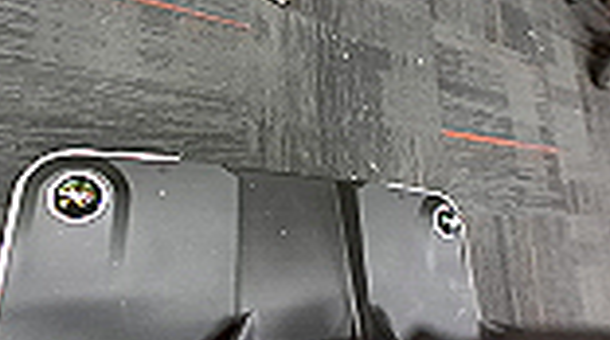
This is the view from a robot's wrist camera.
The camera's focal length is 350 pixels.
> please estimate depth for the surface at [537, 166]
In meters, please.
Roughly 1.289 m from the viewpoint.
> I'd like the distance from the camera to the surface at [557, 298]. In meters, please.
1.180 m.
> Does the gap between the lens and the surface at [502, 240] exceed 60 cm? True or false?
True
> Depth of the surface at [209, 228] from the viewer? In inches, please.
Approximately 16.6 in.
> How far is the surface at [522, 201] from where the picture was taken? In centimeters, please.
Roughly 119.8 cm from the viewpoint.
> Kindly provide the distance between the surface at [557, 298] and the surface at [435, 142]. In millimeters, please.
About 710 mm, straight-line.
